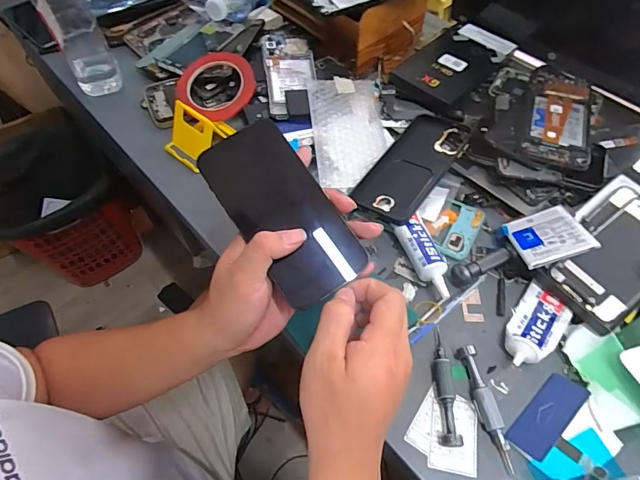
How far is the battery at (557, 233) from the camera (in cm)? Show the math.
Edges: (502, 226), (600, 246)
True size across the view ≈ 10.2 cm
Apparent size = √((600 − 502)² + (246 − 226)²) = 100 px
Focal length ≈ 410 px
Depth = focal length × true size ÷ apparent size = 410 × 10.2 ÷ 100 = 41.8 cm
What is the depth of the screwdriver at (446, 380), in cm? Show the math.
Edges: (435, 327), (454, 447)
True size across the view ≈ 11.2 cm
Apparent size = √((454 − 435)² + (447 − 327)²) = 121 px
Depth = focal length × true size ÷ apparent size = 410 × 11.2 ÷ 121 = 38.0 cm
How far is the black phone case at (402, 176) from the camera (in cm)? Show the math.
Edges: (454, 122), (372, 216)
True size across the view ≈ 15.0 cm
Apparent size = √((454 − 372)² + (216 − 122)²) = 125 px
Depth = focal length × true size ÷ apparent size = 410 × 15.0 ÷ 125 = 49.2 cm
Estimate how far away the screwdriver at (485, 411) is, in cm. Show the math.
Edges: (463, 346), (512, 477)
True size across the view ≈ 12.5 cm
Apparent size = √((512 − 463)² + (477 − 346)²) = 140 px
Depth = focal length × true size ÷ apparent size = 410 × 12.5 ÷ 140 = 36.6 cm
